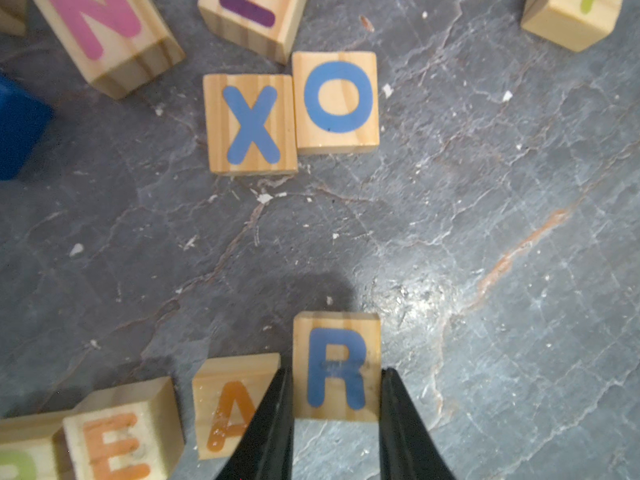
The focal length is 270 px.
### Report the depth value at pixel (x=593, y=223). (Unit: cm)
The depth is 11.9 centimeters.

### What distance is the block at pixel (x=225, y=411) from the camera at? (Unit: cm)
Estimated at 10.1 centimeters.

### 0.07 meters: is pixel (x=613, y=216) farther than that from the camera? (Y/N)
Y

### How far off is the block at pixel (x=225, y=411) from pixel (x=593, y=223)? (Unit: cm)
approx 17.6 centimeters

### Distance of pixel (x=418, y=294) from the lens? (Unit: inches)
It's 4.6 inches away.

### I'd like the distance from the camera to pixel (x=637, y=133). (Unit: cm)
Close to 11.6 centimeters.

